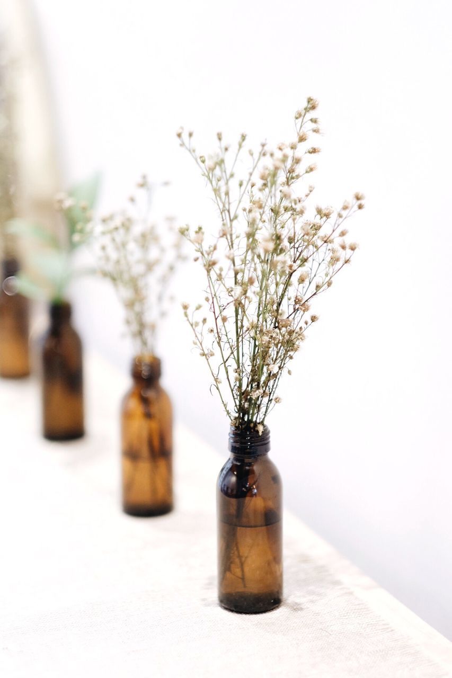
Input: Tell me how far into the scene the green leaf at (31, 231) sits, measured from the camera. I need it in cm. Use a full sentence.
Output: The distance between the lens and the green leaf at (31, 231) is 120.9 centimeters.
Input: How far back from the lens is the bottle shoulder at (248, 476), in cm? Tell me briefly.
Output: The bottle shoulder at (248, 476) sits 86.6 centimeters from the camera.
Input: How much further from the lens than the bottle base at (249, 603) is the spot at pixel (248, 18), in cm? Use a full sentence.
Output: The spot at pixel (248, 18) is farther from the camera than the bottle base at (249, 603) by 22.4 centimeters.
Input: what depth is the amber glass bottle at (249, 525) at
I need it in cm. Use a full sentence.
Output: The amber glass bottle at (249, 525) lies at roughly 87.1 centimeters from the camera.
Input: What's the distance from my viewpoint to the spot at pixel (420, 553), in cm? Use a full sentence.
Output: As far as I can tell, the spot at pixel (420, 553) is 94.9 centimeters from the camera.
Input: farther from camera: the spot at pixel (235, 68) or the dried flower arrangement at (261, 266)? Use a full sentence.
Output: Of the spot at pixel (235, 68) and the dried flower arrangement at (261, 266), the camera is farther from the spot at pixel (235, 68).
